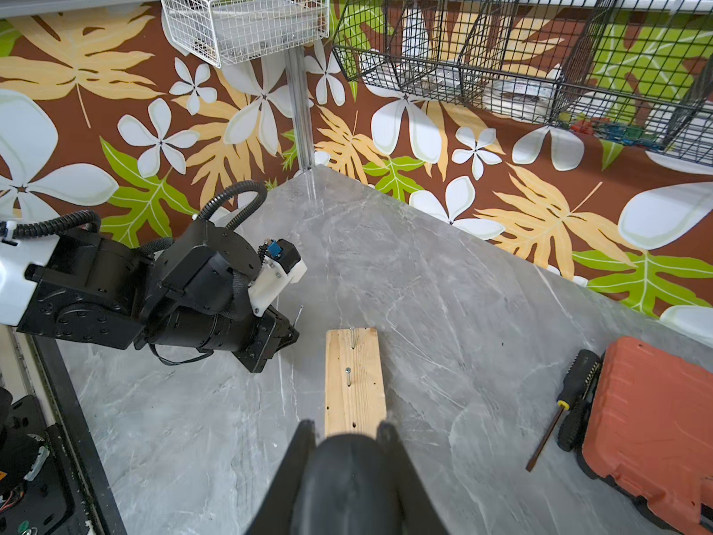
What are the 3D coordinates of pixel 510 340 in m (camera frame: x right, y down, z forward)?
(0.246, 0.109, 0.494)

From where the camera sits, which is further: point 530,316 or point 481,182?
point 481,182

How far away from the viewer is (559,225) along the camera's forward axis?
1.868 feet

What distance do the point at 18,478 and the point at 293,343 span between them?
350 millimetres

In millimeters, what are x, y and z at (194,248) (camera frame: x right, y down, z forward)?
(-136, -15, 246)

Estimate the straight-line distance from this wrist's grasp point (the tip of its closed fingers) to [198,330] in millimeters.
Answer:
254

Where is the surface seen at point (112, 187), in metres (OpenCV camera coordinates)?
(-0.481, -0.146, 0.564)

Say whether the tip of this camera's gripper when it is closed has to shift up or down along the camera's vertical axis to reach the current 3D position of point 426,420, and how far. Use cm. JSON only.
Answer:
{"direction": "down", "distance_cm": 14.2}

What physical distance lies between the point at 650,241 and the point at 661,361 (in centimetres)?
18.8

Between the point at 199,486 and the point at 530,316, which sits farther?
the point at 530,316

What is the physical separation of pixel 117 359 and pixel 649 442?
722 millimetres

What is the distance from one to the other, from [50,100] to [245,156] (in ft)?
1.222

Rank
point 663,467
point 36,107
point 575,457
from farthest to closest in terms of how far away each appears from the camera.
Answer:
point 36,107 → point 575,457 → point 663,467

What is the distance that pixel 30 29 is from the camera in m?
0.405

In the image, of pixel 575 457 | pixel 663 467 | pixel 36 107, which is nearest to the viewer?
pixel 663 467

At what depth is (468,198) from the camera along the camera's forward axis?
0.658 metres

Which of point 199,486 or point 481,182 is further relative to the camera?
point 481,182

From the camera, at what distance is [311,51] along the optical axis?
0.721 m

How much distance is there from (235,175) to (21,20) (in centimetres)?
41.3

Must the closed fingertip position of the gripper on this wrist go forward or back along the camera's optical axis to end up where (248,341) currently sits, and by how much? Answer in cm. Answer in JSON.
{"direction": "forward", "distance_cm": 25.6}

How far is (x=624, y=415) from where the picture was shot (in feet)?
1.191

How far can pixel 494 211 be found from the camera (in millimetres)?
635

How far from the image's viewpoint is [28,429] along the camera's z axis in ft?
1.279

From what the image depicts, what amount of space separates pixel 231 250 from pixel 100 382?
375 millimetres

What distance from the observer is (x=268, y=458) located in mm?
378

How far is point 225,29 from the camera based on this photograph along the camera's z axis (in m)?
0.466

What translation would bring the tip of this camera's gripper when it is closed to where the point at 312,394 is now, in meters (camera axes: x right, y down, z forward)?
(-0.062, 0.121, 0.339)
